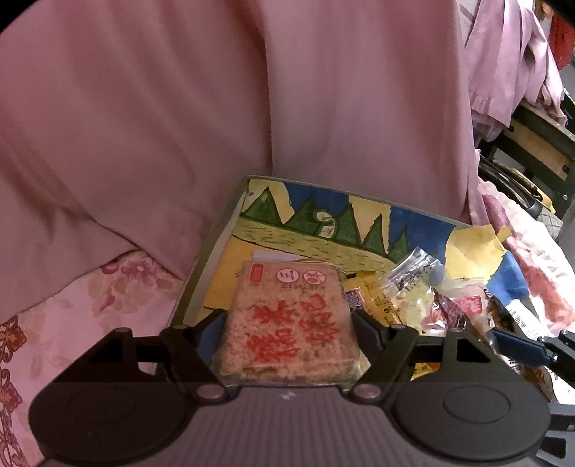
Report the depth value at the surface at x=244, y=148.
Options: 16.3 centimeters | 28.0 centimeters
28.0 centimeters
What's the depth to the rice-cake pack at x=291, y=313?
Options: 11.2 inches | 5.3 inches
5.3 inches
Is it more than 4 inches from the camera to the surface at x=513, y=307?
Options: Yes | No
Yes
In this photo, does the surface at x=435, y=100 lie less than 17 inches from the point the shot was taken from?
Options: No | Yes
Yes
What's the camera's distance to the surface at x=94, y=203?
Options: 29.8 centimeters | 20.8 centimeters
20.8 centimeters
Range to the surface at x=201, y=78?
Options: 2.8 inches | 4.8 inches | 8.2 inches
8.2 inches
